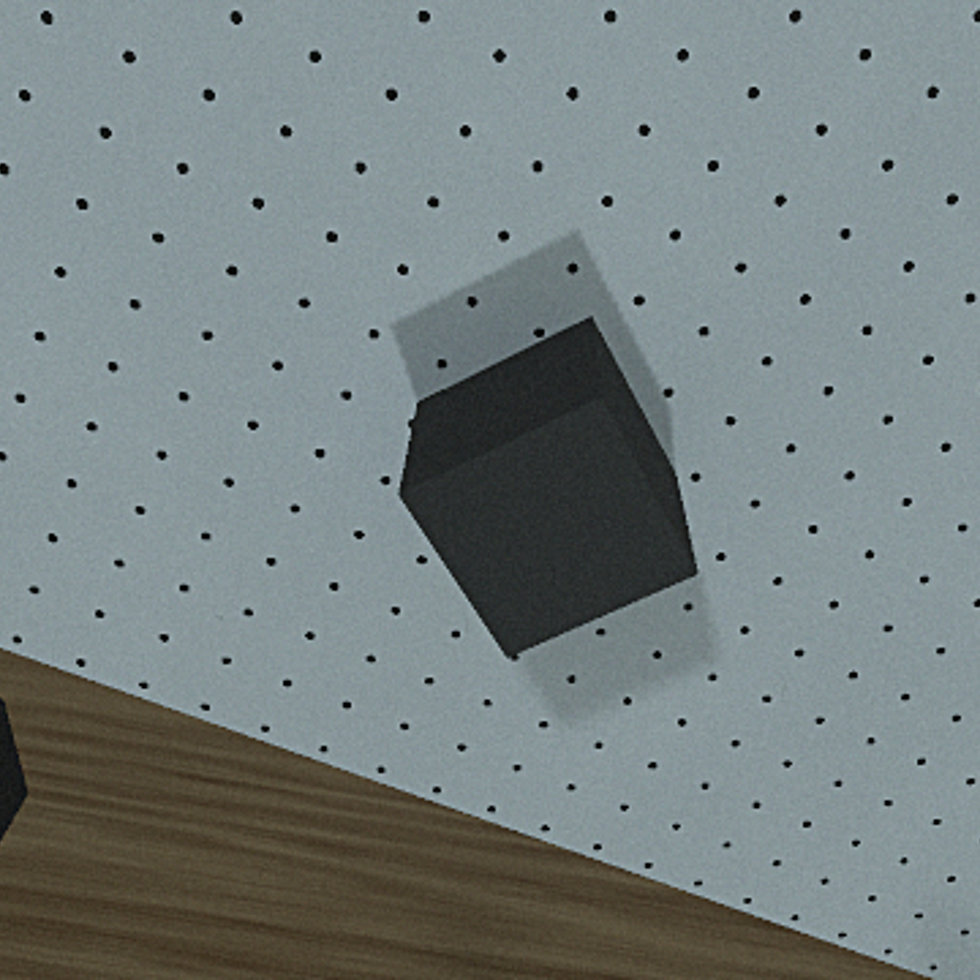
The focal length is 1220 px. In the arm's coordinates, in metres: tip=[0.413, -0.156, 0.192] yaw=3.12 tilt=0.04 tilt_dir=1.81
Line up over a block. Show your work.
Block: at (545, 491)
Spot straight below the gripper: (535, 285)
Offset right in the picture ≈ 0.000 m
Offset up in the picture ≈ -0.023 m
Picture right, in the arm's axes = (cos(yaw), sin(yaw)) = (cos(3.12), sin(3.12)) = (-1.000, 0.022)
Picture up, in the arm's axes = (-sin(yaw), cos(yaw)) = (-0.022, -1.000)
Move = offset right × picture right + offset up × picture up = 0.000 × (-1.000, 0.022) + (-0.023) × (-0.022, -1.000) = (0.001, 0.023) m
New position = tip + move = (0.413, -0.156) + (0.001, 0.023) = (0.414, -0.133) m
Distance to move = √(0.001² + 0.023²) = 0.023 m
Lined up to begin with (within 0.02 m)? 0.023 ≥ 0.02, so no
